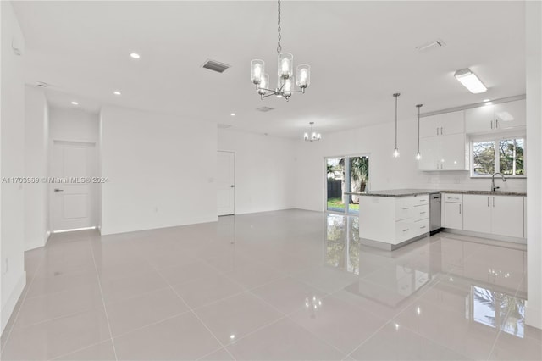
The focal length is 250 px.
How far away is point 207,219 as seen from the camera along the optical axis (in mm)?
6766

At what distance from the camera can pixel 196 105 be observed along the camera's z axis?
5.35 meters

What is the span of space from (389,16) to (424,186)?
5.04 meters

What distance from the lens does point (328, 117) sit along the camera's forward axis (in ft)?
20.9

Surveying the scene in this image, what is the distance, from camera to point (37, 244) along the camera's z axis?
436 cm

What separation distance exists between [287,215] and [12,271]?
6.36 metres

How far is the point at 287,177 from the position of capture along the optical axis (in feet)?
31.9

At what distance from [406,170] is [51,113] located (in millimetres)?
8630

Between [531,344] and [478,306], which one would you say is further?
[478,306]

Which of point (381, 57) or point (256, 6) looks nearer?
point (256, 6)

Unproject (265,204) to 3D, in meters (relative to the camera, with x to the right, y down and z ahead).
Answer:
(-0.20, 0.87, 9.04)

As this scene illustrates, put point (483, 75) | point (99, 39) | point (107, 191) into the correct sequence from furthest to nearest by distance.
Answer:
point (107, 191) → point (483, 75) → point (99, 39)

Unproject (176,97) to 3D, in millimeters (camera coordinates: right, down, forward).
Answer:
(-1826, -1597, 4848)

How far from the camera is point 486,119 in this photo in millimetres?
5184

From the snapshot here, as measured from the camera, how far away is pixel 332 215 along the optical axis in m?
8.01

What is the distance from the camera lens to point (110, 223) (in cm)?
536

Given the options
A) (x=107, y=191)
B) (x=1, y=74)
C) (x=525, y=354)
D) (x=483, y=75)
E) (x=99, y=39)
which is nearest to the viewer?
(x=525, y=354)

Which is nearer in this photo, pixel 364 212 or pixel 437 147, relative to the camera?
pixel 364 212

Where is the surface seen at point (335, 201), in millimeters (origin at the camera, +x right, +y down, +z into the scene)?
(2294, 735, 8875)

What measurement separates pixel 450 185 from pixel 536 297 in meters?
4.43

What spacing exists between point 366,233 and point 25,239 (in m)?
5.88

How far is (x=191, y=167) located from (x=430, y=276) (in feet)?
18.1

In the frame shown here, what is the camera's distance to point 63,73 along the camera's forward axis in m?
3.72
